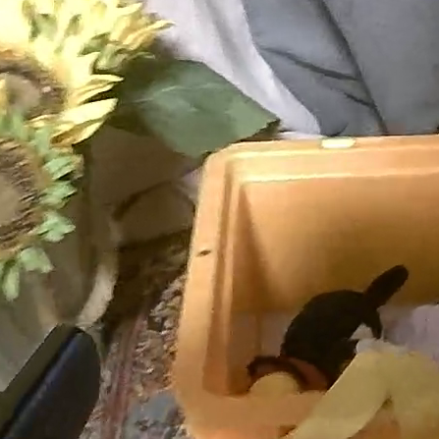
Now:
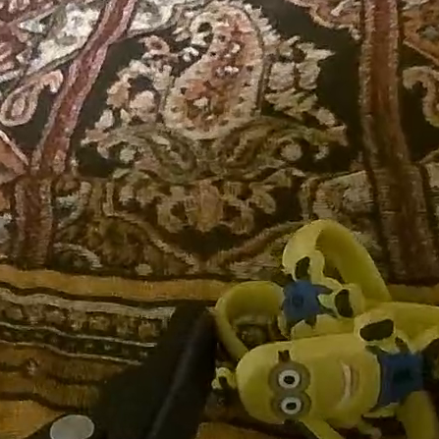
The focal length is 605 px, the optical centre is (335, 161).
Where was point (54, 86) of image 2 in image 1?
out of view
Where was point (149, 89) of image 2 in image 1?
out of view
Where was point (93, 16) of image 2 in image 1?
out of view
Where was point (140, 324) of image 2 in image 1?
out of view
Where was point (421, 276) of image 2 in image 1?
out of view
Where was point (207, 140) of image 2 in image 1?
out of view
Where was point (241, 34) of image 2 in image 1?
out of view
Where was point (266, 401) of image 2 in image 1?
out of view
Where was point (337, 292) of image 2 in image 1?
out of view
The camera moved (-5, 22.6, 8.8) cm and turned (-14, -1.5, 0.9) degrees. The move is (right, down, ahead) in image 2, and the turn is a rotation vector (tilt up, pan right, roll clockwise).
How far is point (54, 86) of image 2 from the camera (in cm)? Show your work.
Match in image 1: out of view, so can't triangulate
Estimated depth ≈ 19.9 cm
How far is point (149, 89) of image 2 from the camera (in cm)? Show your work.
Match in image 1: out of view, so can't triangulate
Estimated depth ≈ 19.3 cm
